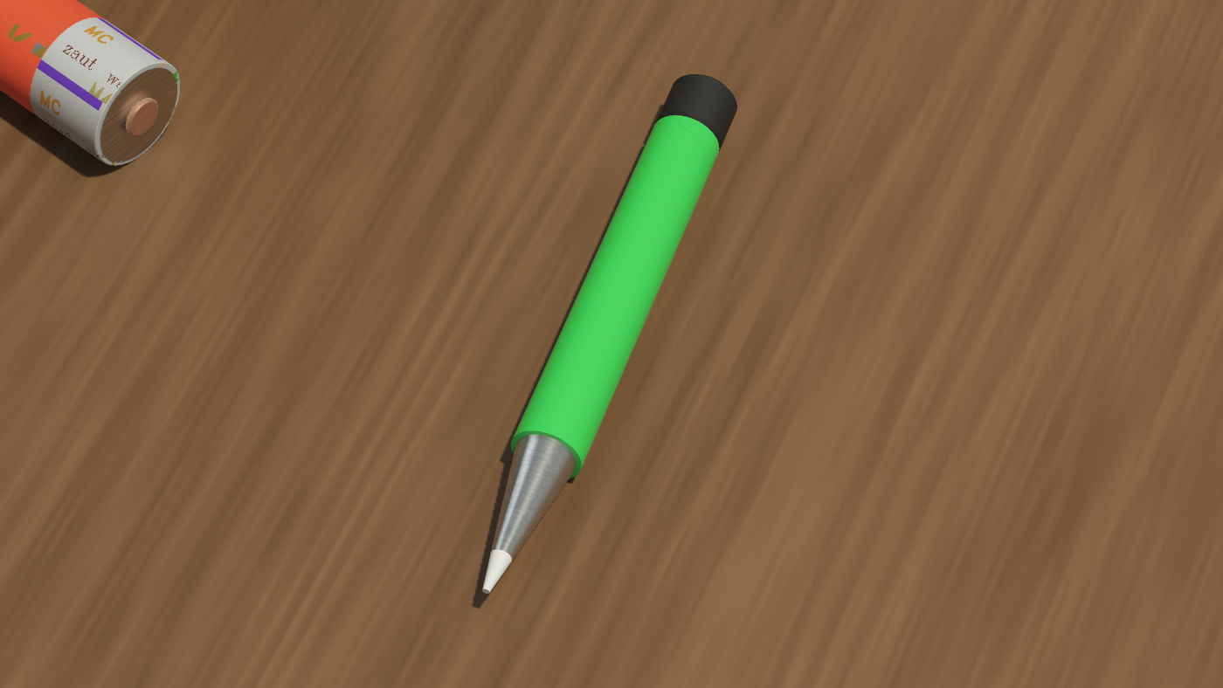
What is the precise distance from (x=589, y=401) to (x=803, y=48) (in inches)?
3.90

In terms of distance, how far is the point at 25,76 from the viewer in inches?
26.60

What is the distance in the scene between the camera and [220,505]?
0.636m

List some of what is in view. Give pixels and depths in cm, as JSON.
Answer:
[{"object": "battery", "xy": [86, 78], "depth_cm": 66.9}]

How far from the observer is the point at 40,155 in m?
0.684

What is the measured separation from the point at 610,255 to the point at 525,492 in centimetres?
5.1

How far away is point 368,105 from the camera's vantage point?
0.693 meters

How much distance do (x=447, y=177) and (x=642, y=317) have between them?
5.2cm

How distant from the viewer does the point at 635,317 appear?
0.650m

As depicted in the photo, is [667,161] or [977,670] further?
[667,161]

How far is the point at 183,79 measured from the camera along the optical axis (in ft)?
2.284

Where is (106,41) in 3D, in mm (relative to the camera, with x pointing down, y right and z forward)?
(-53, -89, 674)

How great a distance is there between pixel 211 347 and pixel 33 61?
2.46 inches

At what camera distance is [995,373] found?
65.5 centimetres

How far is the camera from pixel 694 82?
0.680 m

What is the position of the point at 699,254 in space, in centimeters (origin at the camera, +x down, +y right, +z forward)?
(-1.6, 1.5, 67.1)

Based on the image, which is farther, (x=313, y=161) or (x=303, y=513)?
(x=313, y=161)
